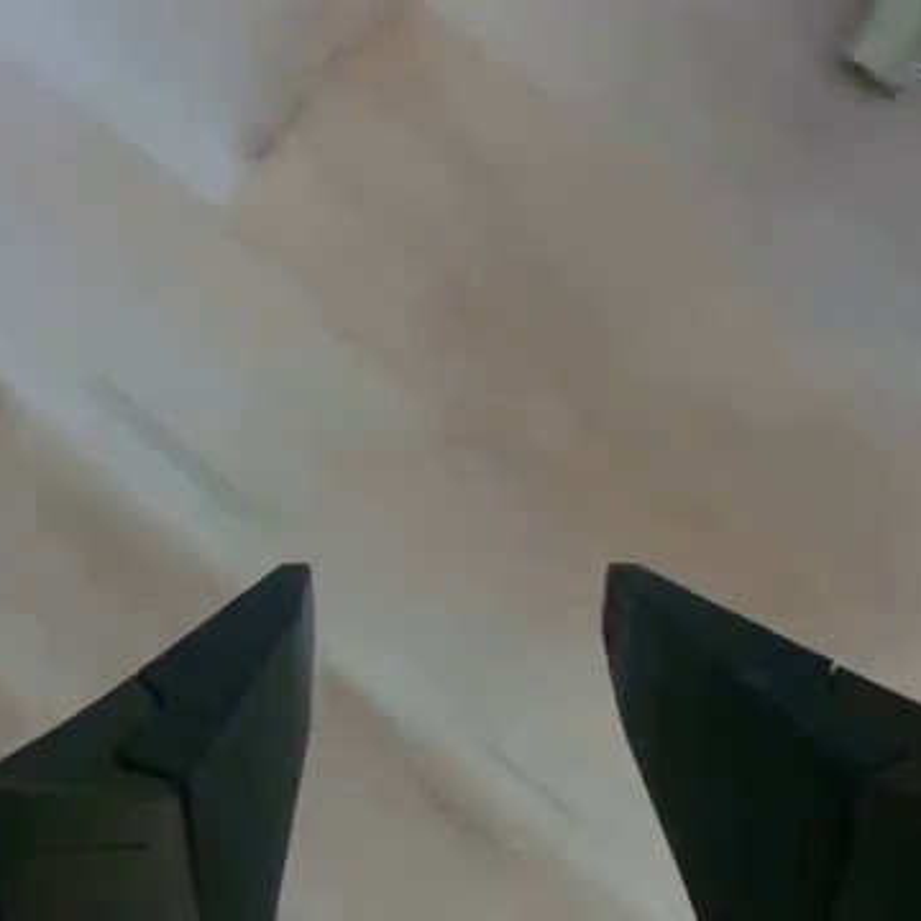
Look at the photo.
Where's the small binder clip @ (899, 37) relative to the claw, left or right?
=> Right.
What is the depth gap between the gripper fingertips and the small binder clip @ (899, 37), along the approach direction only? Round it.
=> 3 centimeters.
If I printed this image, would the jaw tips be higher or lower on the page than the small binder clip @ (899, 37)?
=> Lower.
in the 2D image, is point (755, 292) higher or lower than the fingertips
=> Higher.
